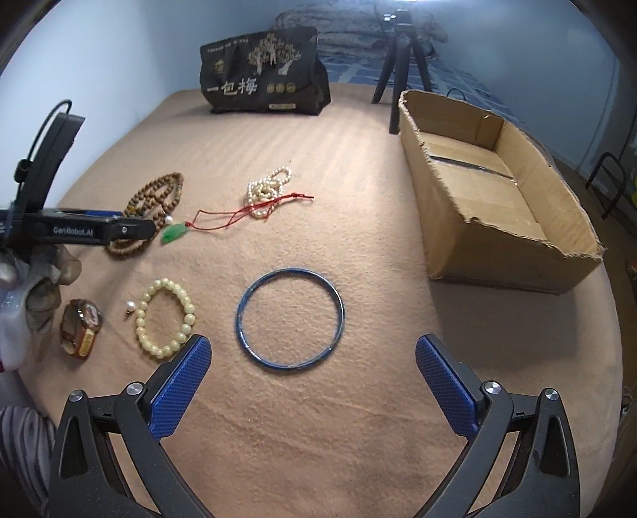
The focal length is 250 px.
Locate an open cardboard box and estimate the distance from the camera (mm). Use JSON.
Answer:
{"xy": [490, 191], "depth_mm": 211}

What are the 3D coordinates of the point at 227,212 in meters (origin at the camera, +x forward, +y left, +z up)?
(0.214, 0.080, 0.048)

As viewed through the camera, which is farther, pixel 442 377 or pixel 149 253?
pixel 149 253

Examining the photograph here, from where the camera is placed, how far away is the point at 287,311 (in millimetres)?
158

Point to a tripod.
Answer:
[402, 60]

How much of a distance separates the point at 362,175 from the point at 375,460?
239 millimetres

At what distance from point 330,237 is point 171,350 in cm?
14.6

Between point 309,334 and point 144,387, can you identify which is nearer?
point 144,387

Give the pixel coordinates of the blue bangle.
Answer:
[290, 319]

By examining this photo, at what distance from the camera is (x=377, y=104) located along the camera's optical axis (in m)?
0.361

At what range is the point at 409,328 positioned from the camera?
5.75 inches

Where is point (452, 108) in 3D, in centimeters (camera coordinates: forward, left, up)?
(24.8, -19.2, 21.6)

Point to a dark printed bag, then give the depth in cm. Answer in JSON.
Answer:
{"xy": [265, 86], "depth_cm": 31.6}

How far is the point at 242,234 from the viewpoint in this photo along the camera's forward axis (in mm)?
196

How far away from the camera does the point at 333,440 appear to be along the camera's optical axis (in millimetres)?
112

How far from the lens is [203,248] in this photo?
0.630ft

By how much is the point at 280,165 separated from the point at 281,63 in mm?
205

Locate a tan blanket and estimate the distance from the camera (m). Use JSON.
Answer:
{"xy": [358, 418], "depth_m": 0.118}

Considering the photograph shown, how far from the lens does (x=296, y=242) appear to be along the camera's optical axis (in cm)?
18.9

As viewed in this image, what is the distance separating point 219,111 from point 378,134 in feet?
1.015

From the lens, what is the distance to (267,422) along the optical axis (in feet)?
0.392
